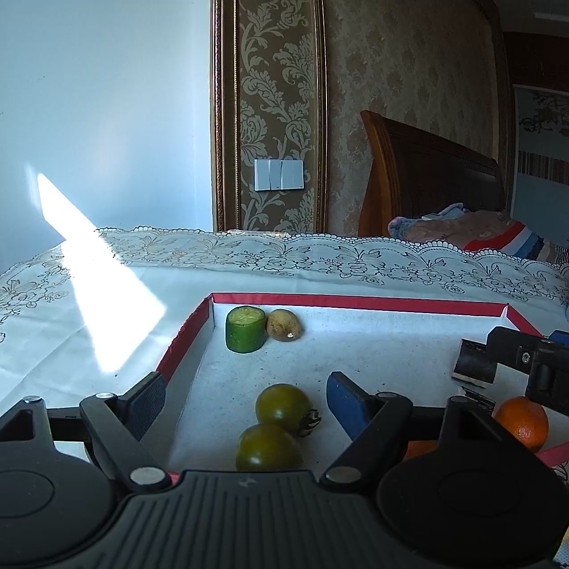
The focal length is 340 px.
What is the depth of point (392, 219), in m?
1.11
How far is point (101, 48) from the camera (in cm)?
59.3
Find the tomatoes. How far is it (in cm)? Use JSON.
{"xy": [280, 407], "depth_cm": 17.9}
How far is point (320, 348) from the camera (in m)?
0.28
